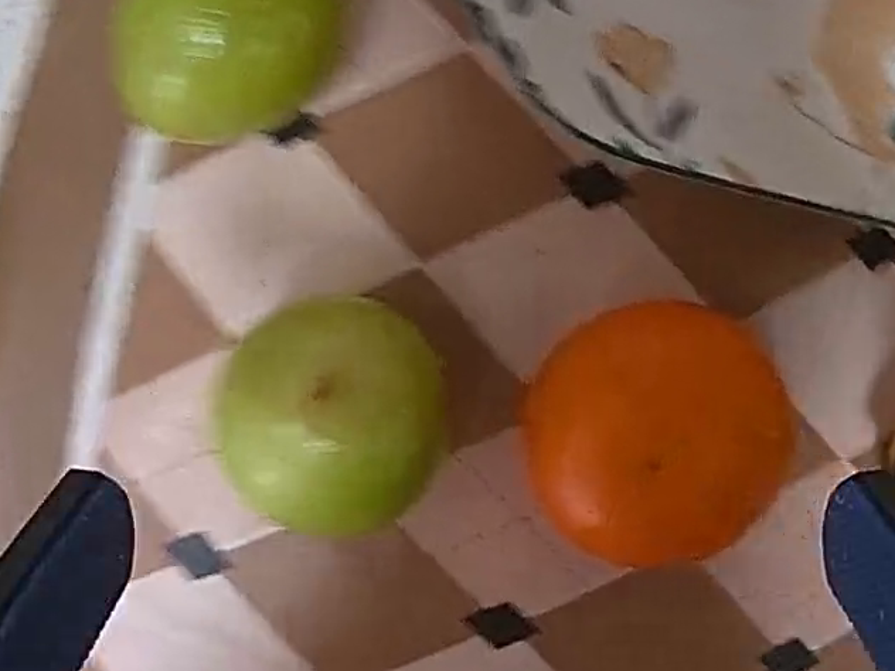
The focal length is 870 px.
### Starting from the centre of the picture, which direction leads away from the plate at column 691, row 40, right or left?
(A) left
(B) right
A

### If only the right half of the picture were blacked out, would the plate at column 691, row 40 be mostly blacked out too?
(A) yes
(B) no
A

